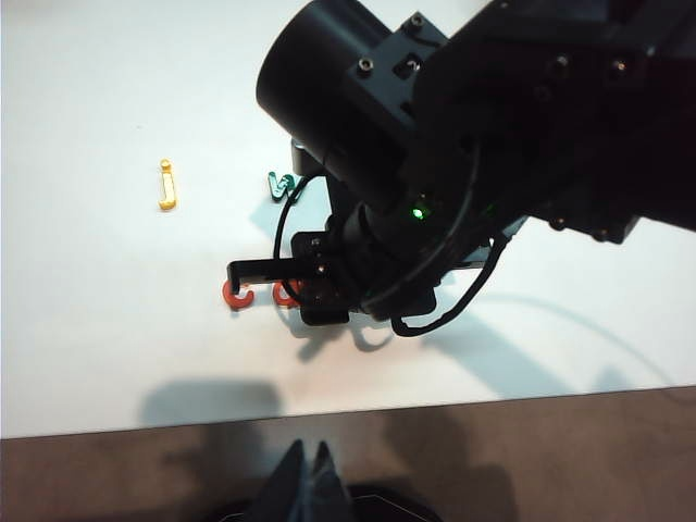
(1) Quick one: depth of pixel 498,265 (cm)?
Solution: Somewhere near 42.4 cm.
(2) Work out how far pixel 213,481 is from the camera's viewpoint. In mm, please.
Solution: Looks like 963 mm.
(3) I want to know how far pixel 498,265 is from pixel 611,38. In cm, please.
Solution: Close to 31.9 cm.
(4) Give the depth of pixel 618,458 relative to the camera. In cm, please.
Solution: 108.0 cm from the camera.
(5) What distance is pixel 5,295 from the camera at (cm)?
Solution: Pixel 5,295 sits about 35.7 cm away.
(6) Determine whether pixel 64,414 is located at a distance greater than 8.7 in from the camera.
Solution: yes
